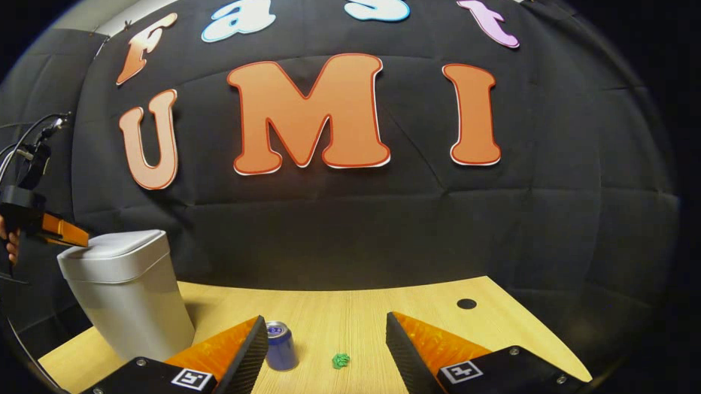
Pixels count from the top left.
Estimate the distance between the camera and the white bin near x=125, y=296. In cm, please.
I'd say 23.5cm.
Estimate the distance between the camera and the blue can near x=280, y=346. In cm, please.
I'd say 32.2cm.
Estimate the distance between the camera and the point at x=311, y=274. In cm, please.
I'd say 62.9cm.
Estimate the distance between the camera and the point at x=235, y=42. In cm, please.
I'd say 48.3cm.
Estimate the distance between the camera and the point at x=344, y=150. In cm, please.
I'd say 54.2cm.
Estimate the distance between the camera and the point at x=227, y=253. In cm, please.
I'd say 60.4cm.
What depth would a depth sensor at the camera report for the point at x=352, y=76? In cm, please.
50.8cm, roughly.
